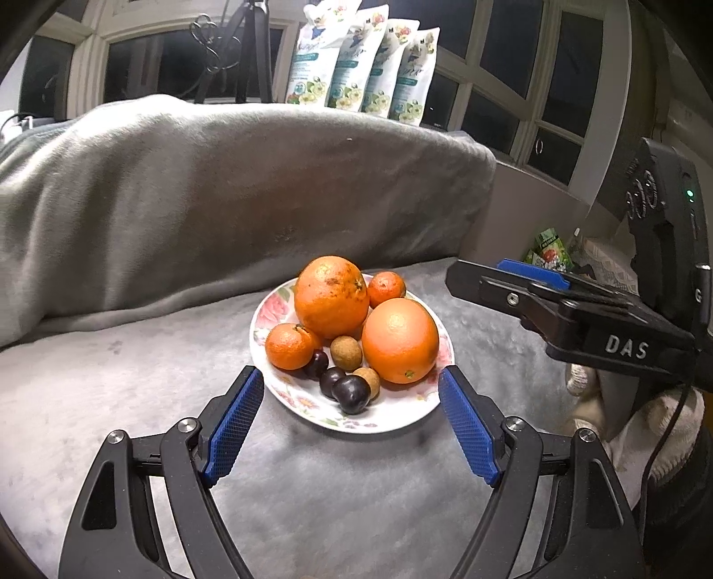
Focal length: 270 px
- Tell me: the plush grey blanket at [223, 214] or the glazed white plate at [403, 417], which is nearer the camera? Tell me briefly.
- Pretty sure it's the glazed white plate.
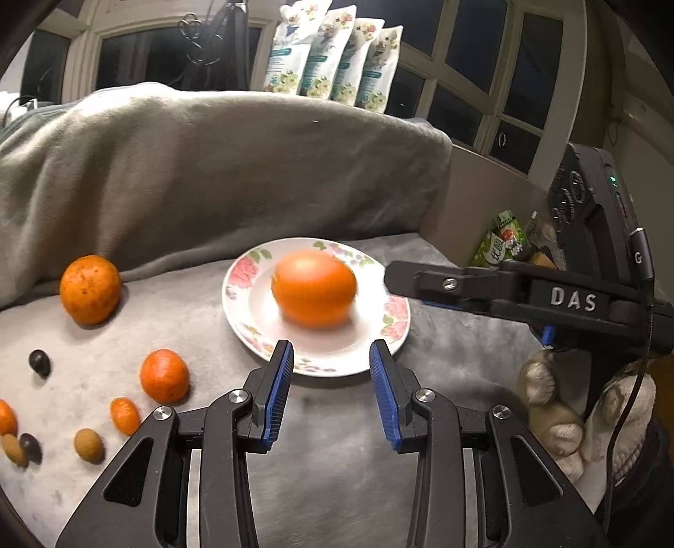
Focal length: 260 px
- Tell me: the mandarin at [164, 374] or pixel [167, 224], which is nearer the camera? Tell me briefly.
- Pretty sure it's the mandarin at [164, 374].
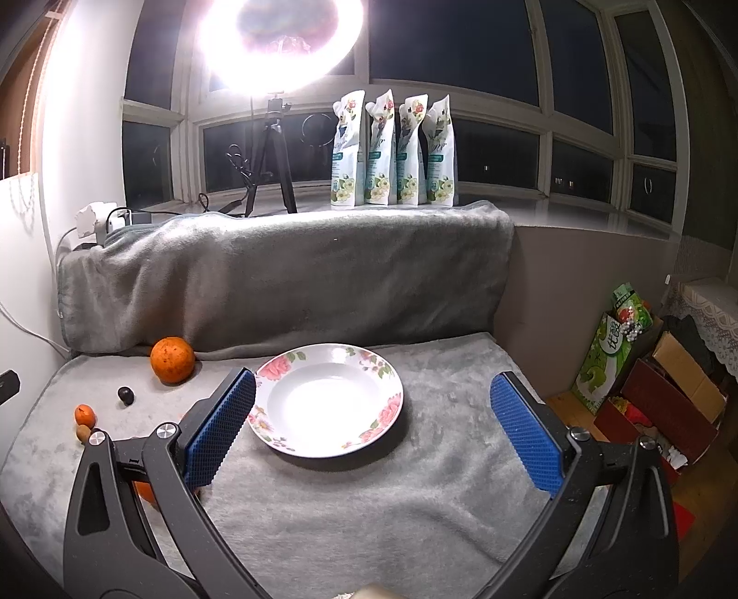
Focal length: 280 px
- Tell me: pixel [489, 72] or the plate at [277, 369], which is nearer the camera? Tell me briefly.
- Pretty sure it's the plate at [277, 369].
